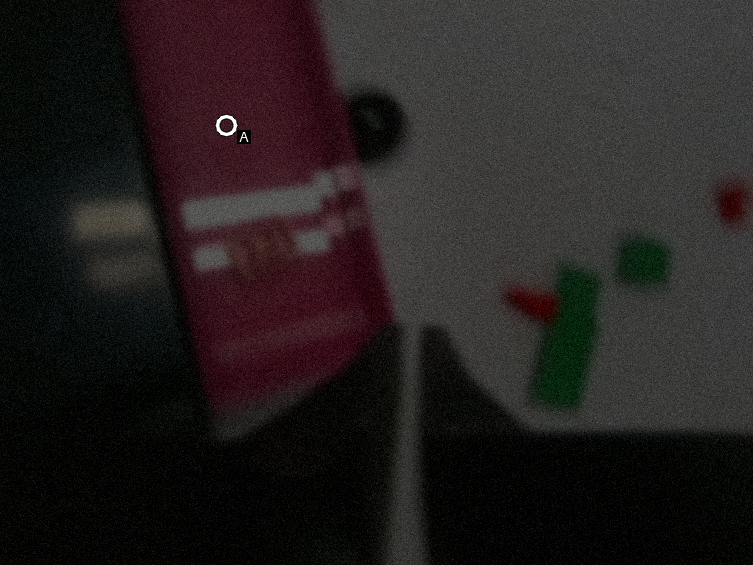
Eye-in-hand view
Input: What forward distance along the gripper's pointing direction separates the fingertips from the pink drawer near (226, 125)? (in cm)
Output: 10.7 centimeters in the pointing direction.
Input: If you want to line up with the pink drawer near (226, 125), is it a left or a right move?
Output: That's left.
